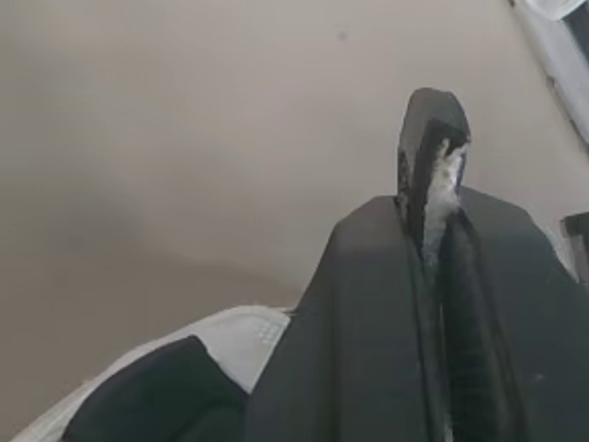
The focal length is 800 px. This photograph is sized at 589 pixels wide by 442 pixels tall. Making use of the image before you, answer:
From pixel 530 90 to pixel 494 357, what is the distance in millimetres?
402

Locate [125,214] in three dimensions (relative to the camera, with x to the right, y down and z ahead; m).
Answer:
(-0.035, -0.002, 0.170)

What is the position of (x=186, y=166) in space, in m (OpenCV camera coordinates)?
(-0.025, -0.013, 0.190)

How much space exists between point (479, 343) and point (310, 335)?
0.015m

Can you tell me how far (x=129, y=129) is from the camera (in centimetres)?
18.0

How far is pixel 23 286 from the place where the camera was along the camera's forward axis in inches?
5.72

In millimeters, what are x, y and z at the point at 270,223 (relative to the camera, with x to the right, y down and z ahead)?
(-6, 0, 206)

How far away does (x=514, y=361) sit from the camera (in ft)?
0.206

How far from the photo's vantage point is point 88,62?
0.179 m

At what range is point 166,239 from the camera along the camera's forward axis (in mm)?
176

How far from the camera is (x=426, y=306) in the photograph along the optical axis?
7.1 centimetres

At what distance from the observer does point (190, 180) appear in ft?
0.620

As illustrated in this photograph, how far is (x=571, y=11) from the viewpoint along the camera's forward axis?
42.7 centimetres

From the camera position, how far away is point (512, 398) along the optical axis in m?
0.061

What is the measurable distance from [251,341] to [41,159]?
0.059m

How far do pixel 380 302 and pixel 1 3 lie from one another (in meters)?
0.129

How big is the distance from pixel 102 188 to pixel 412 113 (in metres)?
0.093

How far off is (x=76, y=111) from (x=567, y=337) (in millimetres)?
130
